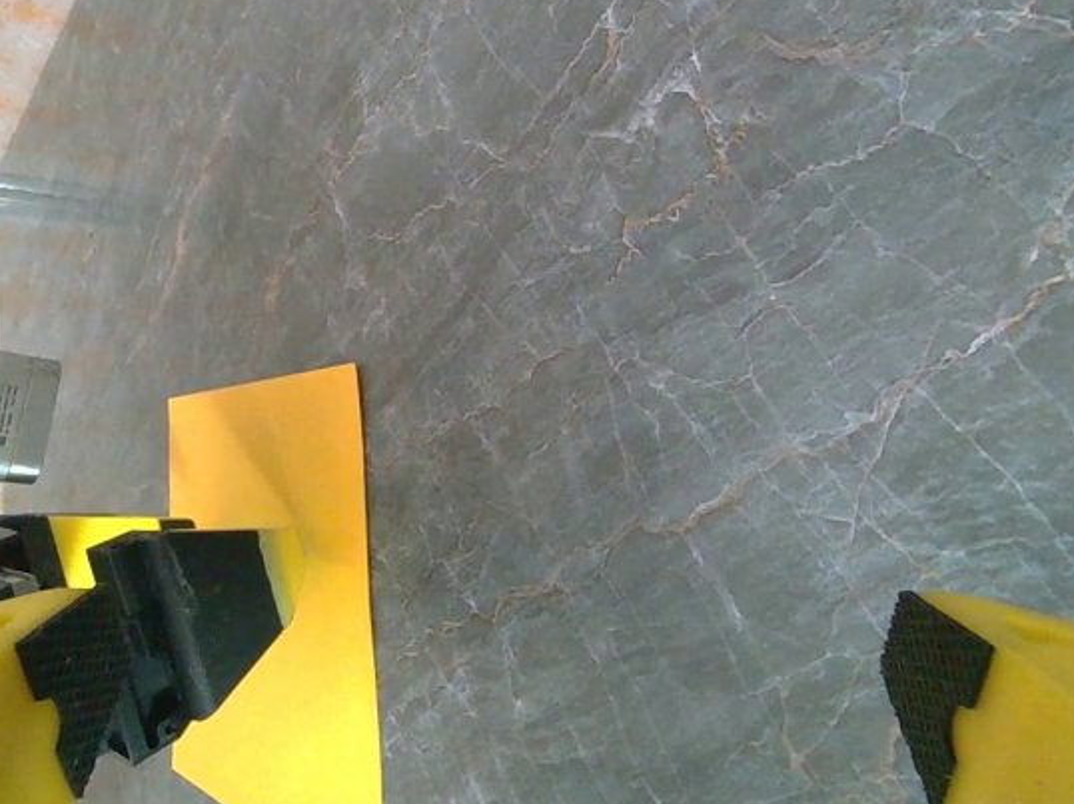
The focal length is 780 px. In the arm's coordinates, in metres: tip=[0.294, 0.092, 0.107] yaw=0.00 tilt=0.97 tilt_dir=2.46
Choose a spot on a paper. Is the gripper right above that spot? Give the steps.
Paper: pixel (266, 451)
Spot straight below the gripper: (853, 538)
Offset right in the image ≈ -0.249 m
Offset up in the image ≈ 0.007 m
Image right, in the arm's axes = (cos(yaw), sin(yaw)) = (cos(0.00), sin(0.00)) = (1.000, 0.000)
Image up, in the arm's axes = (-sin(yaw), cos(yaw)) = (0.000, 1.000)
Move = offset right × image right + offset up × image up = -0.249 × (1.000, 0.000) + 0.007 × (0.000, 1.000) = (-0.249, 0.007) m
New position = tip + move = (0.294, 0.092) + (-0.249, 0.007) = (0.045, 0.099) m
Distance to move = √((-0.249)² + 0.007²) = 0.249 m
Lined up (within 0.02 m)? 0.249 ≥ 0.02, so no
